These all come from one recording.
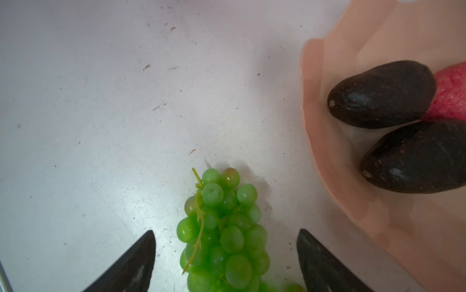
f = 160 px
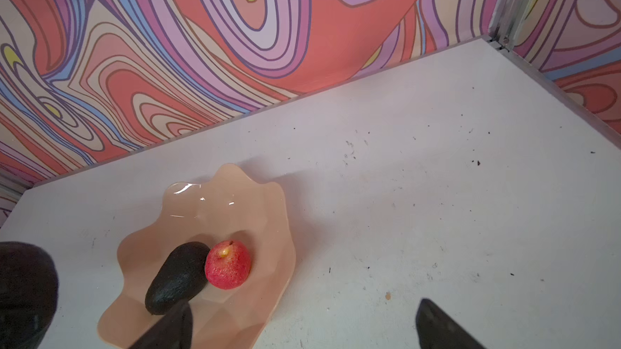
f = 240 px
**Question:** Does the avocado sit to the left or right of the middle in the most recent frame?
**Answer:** Left.

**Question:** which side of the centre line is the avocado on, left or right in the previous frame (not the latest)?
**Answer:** Right.

